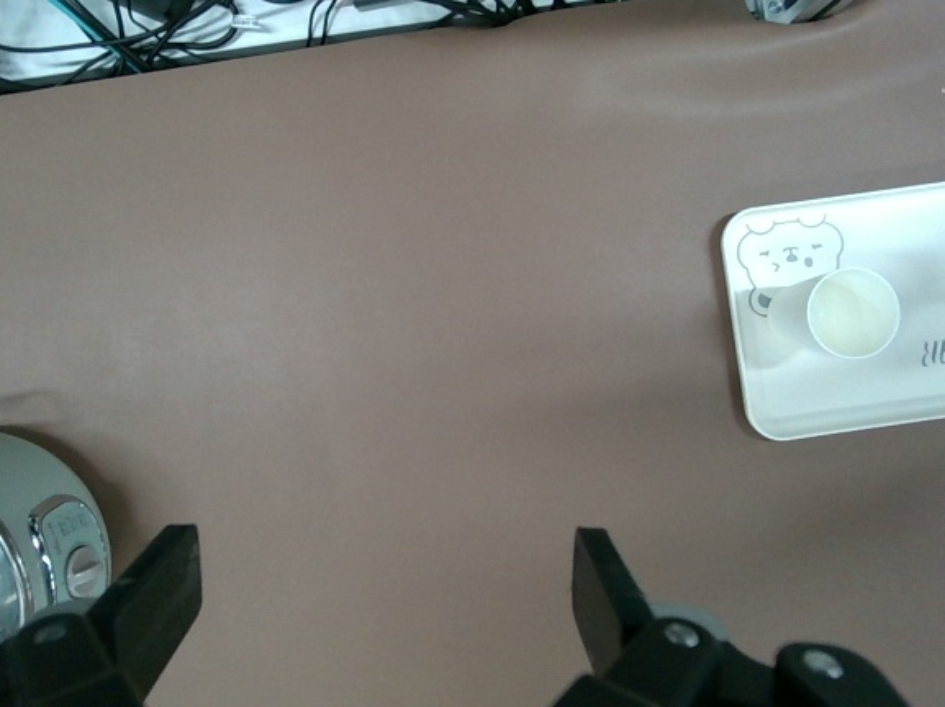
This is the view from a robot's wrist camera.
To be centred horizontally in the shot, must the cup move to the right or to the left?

Left.

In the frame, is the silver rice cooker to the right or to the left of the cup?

Left.

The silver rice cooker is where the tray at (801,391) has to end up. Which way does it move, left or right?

Left.

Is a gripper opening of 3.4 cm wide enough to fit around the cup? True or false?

False.

